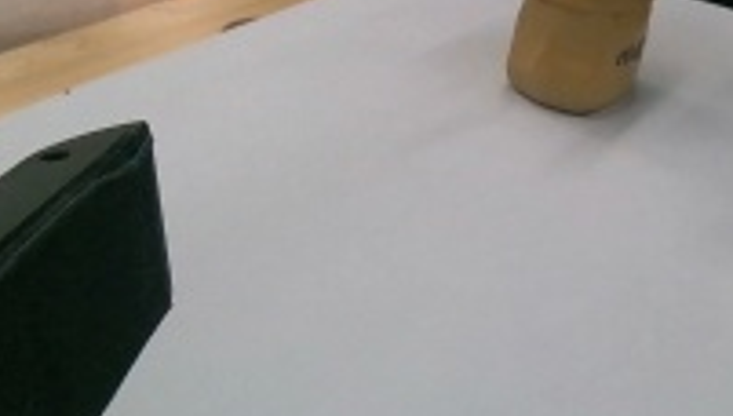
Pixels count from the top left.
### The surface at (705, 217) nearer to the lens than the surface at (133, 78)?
Yes.

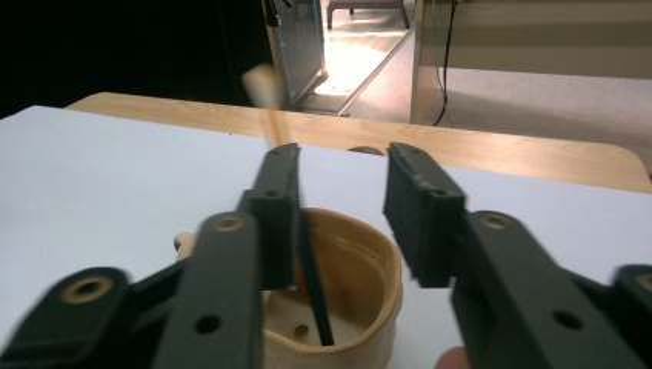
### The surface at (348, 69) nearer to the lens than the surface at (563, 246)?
No.

